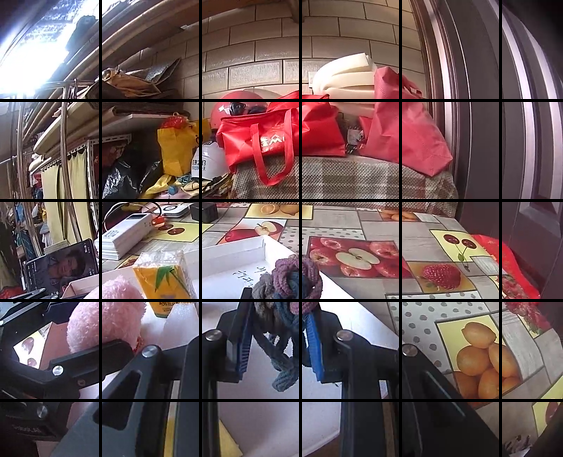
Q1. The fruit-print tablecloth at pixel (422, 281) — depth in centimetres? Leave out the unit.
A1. 25.3

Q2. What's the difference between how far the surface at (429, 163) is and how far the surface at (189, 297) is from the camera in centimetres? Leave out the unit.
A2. 27.0

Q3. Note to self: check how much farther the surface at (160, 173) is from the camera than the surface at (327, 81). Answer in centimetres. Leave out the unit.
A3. 27.1

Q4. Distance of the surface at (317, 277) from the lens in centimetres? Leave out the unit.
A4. 10.5

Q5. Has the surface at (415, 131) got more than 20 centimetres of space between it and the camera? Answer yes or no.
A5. Yes.

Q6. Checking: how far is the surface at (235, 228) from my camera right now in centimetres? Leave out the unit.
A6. 44.2

